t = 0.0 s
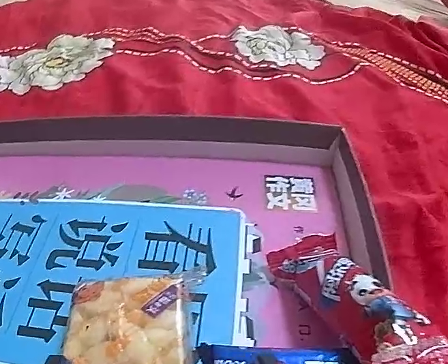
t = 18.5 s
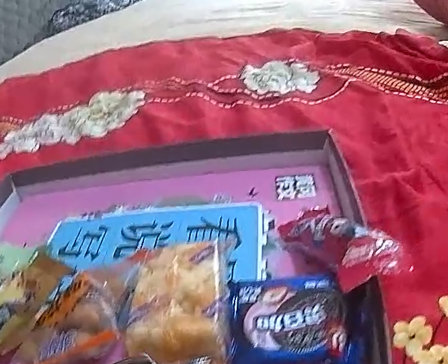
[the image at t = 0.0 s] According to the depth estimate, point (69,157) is 281 mm from the camera.
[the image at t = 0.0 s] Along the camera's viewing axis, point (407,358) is 114 mm out.
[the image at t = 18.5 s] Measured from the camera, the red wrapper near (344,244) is 196 mm away.
